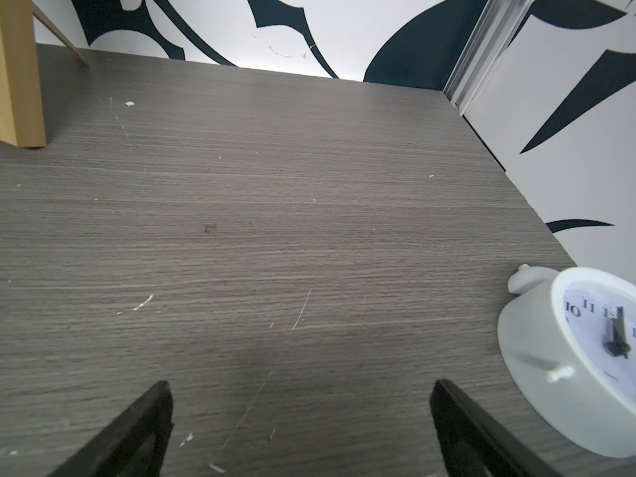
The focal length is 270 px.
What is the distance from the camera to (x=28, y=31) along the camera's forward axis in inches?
6.82

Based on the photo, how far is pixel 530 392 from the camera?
15.9cm

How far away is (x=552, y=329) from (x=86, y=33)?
0.547 m

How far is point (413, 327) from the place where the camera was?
0.174 m

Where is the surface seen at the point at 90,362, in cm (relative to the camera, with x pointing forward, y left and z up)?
(12.8, 11.5, -5.8)

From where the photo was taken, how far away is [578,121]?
0.302 m

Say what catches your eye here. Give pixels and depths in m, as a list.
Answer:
- white clock (601, 351): 0.149 m

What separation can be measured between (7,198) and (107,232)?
7.5 cm

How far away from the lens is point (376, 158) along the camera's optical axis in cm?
28.2

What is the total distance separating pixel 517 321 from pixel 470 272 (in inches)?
1.85

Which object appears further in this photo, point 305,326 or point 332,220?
point 332,220

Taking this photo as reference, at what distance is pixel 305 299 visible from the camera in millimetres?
171

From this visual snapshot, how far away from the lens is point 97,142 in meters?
0.218

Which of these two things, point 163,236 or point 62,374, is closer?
point 62,374

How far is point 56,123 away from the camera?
0.730 feet

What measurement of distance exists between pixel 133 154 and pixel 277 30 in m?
0.269

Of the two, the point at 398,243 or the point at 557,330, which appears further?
the point at 398,243

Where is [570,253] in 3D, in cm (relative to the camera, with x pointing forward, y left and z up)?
(30.2, -27.1, -1.5)
